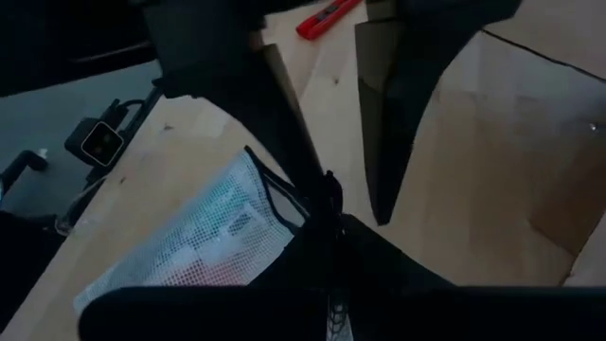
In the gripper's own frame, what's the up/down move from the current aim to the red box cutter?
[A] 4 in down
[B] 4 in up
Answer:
[B]
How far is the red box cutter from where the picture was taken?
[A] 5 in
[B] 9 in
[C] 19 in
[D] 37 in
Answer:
[C]
